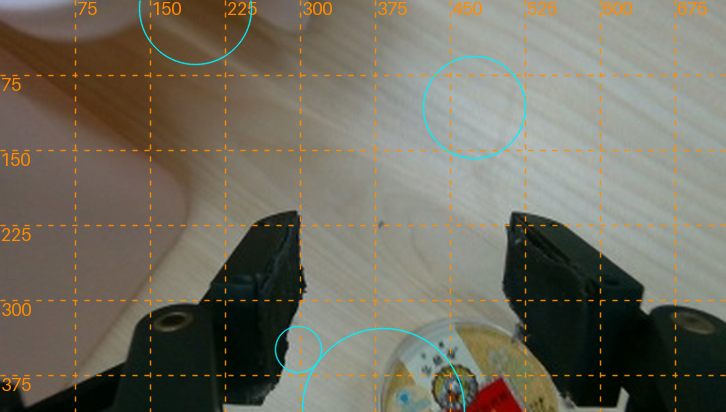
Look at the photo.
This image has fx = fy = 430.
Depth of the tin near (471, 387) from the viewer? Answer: 0.163 m
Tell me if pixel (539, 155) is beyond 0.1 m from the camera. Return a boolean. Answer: true
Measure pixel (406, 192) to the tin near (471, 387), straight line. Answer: 0.088 m
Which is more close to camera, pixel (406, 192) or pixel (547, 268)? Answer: pixel (547, 268)
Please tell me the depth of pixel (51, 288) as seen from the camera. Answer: 0.161 m
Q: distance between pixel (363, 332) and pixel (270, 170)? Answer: 0.086 m
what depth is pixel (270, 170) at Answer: 0.200 m
